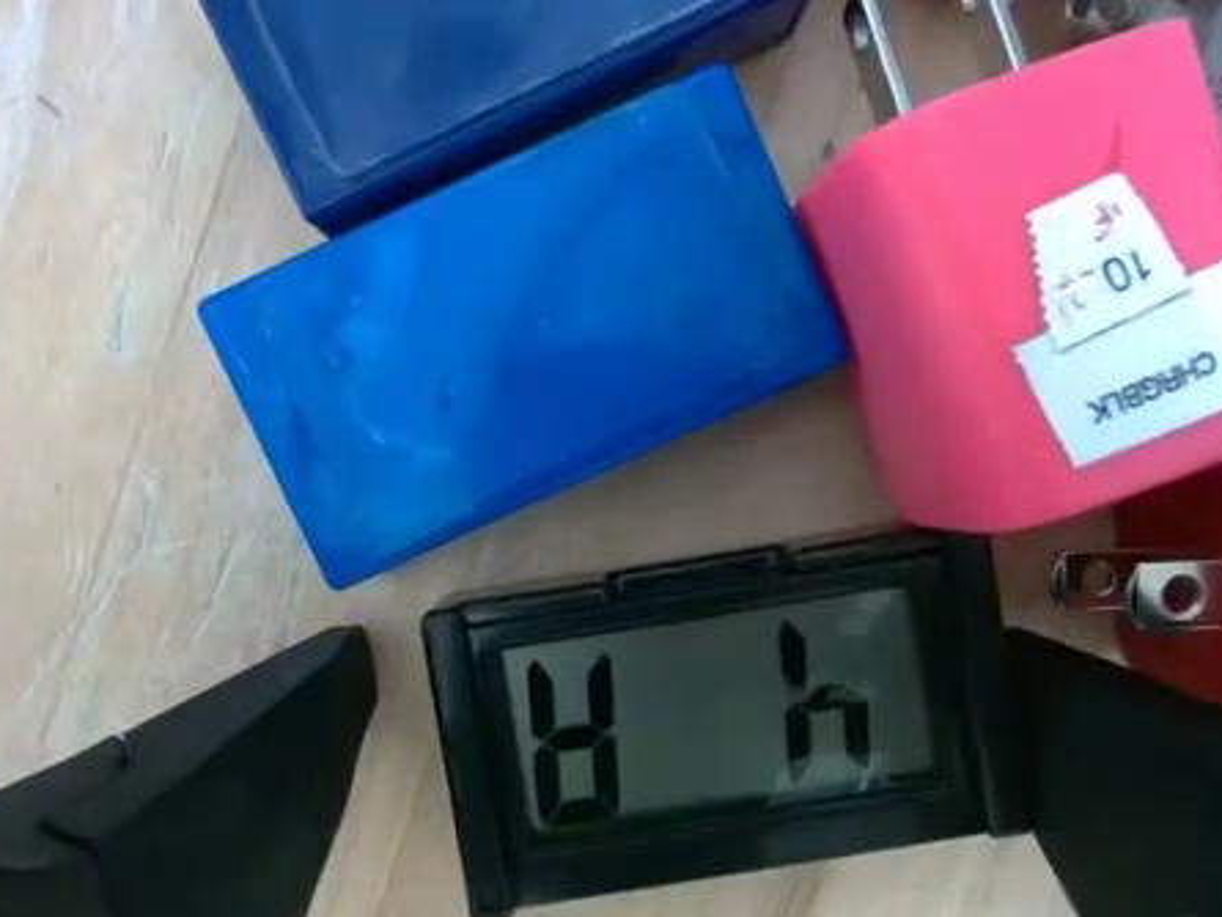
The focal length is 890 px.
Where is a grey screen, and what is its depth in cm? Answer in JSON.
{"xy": [729, 720], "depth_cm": 9.1}
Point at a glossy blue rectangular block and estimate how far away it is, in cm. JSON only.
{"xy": [528, 314], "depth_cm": 8.8}
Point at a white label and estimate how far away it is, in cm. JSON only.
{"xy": [1050, 275], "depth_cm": 7.1}
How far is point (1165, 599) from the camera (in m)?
0.084
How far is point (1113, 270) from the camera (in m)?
0.071
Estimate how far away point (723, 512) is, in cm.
10.6
